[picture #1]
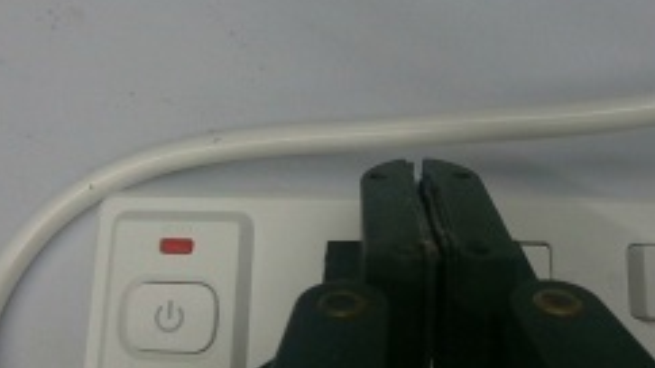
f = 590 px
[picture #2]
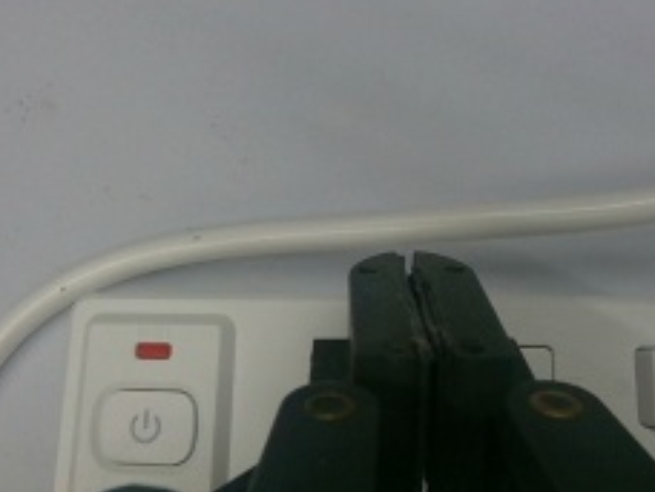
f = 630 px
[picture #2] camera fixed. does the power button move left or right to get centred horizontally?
right
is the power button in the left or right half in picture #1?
left
